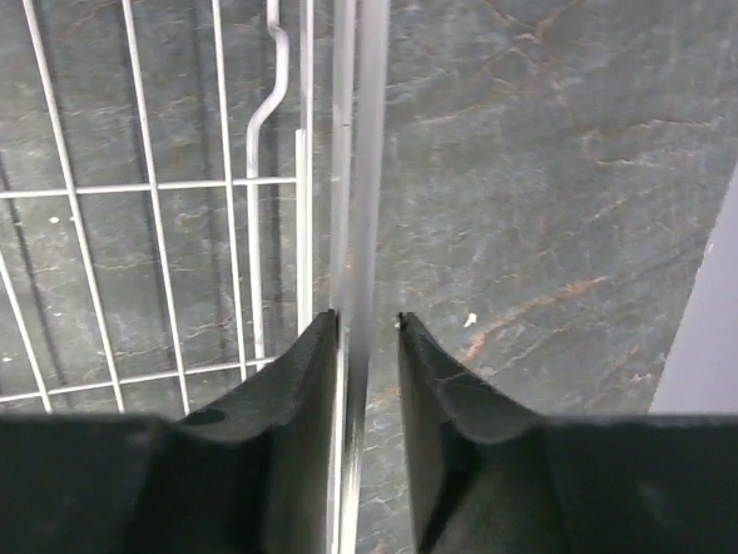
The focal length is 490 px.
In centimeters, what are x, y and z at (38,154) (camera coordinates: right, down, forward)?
(-13.6, -5.0, 20.0)

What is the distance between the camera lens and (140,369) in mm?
258

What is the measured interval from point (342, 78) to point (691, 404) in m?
0.402

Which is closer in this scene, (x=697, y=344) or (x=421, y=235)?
(x=421, y=235)

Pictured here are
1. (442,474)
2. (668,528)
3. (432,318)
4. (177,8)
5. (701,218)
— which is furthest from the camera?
(701,218)

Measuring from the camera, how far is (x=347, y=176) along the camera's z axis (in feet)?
0.787

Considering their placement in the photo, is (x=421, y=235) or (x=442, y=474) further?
(x=421, y=235)

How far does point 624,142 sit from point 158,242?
26.1cm

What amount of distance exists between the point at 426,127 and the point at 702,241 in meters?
0.234

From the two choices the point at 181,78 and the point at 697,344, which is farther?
the point at 697,344

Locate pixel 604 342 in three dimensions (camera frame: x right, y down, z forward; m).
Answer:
(0.174, 0.049, 0.359)

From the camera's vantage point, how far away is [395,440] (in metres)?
0.340

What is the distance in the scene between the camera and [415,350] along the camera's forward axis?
0.110 meters

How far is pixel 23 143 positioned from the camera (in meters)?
0.196

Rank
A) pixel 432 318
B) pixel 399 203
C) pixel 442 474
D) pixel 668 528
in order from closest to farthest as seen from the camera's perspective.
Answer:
pixel 668 528 < pixel 442 474 < pixel 399 203 < pixel 432 318

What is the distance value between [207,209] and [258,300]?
56 mm

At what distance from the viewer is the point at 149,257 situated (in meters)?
0.232

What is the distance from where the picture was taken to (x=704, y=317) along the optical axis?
378 millimetres

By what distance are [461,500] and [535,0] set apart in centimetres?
24.3

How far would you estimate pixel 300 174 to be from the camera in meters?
0.235

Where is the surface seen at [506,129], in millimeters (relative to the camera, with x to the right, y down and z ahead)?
(73, -78, 256)

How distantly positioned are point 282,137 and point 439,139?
0.259 feet

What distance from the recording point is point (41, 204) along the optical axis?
0.208 metres
